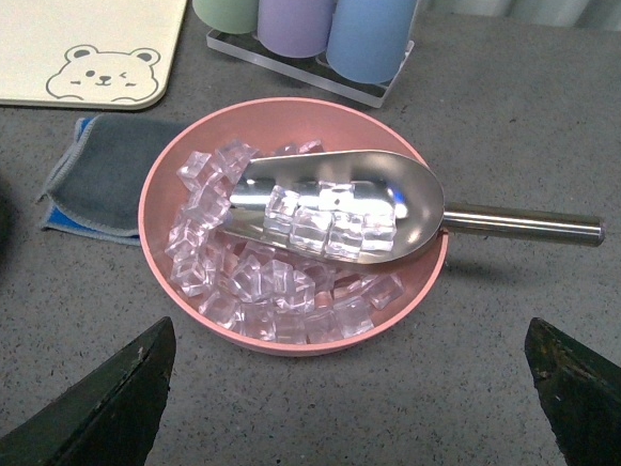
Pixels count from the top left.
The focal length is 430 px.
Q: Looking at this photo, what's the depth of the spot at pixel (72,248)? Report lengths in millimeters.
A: 343 mm
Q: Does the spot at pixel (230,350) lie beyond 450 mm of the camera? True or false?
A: false
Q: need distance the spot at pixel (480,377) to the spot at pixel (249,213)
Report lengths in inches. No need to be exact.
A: 8 in
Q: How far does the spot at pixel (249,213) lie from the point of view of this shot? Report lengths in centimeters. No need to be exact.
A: 30 cm
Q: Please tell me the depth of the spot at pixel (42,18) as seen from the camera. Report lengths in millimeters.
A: 504 mm
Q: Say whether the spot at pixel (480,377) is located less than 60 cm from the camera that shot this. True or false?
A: true
